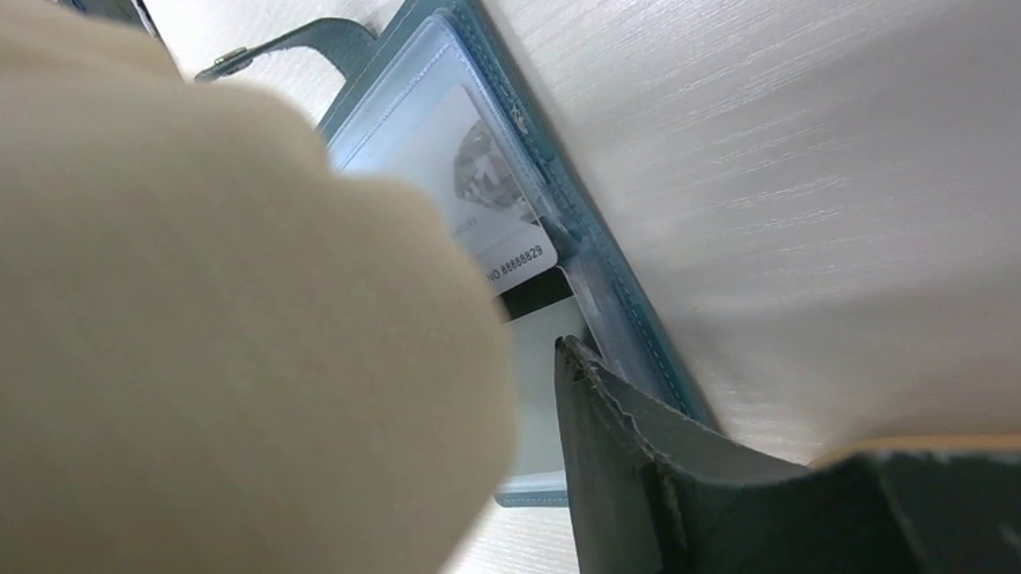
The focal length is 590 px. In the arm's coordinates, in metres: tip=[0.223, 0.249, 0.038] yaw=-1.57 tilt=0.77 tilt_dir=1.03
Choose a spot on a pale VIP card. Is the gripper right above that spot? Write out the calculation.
Pale VIP card: pixel (450, 160)
Going straight down, the gripper lands at: (529, 307)
Offset right in the image ≈ -0.030 m
Offset up in the image ≈ 0.036 m
Image right, in the arm's axes = (cos(yaw), sin(yaw)) = (cos(-1.57), sin(-1.57)) = (0.001, -1.000)
Image up, in the arm's axes = (-sin(yaw), cos(yaw)) = (1.000, 0.001)
Move = offset right · image right + offset up · image up = -0.030 · (0.001, -1.000) + 0.036 · (1.000, 0.001) = (0.036, 0.030) m
Goal = tip + move = (0.223, 0.249) + (0.036, 0.030) = (0.259, 0.279) m
Length of the move = √(0.036² + 0.030²) = 0.047 m
Lined up (within 0.02 m)? 0.047 ≥ 0.02, so no
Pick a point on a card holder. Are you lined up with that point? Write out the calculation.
Card holder: pixel (435, 51)
Going straight down, the gripper lands at: (529, 307)
Offset right in the image ≈ -0.034 m
Offset up in the image ≈ 0.065 m
Image right, in the arm's axes = (cos(yaw), sin(yaw)) = (cos(-1.57), sin(-1.57)) = (0.001, -1.000)
Image up, in the arm's axes = (-sin(yaw), cos(yaw)) = (1.000, 0.001)
Move = offset right · image right + offset up · image up = -0.034 · (0.001, -1.000) + 0.065 · (1.000, 0.001) = (0.065, 0.034) m
Goal = tip + move = (0.223, 0.249) + (0.065, 0.034) = (0.288, 0.283) m
Length of the move = √(0.065² + 0.034²) = 0.073 m
Lined up (within 0.02 m)? 0.073 ≥ 0.02, so no
